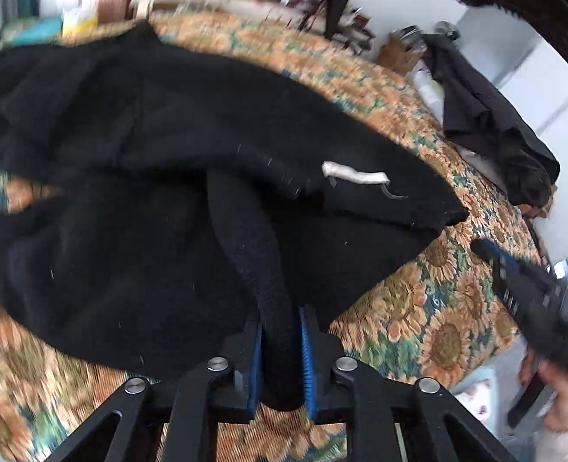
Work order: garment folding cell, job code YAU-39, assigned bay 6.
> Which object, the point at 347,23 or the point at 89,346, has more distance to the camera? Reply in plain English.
The point at 347,23 lies farther out.
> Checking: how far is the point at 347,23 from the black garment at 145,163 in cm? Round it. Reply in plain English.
About 238 centimetres, straight-line.
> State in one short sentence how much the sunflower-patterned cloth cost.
The photo can't show what the sunflower-patterned cloth cost, so I can't tell.
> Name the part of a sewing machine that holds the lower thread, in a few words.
The bobbin.
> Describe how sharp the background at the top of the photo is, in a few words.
Blurry and out of focus.
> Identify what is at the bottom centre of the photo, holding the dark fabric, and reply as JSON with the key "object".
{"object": "black two-fingered gripper"}
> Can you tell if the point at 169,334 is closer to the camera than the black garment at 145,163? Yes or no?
Yes
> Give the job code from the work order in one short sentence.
The job code is YAU-39.
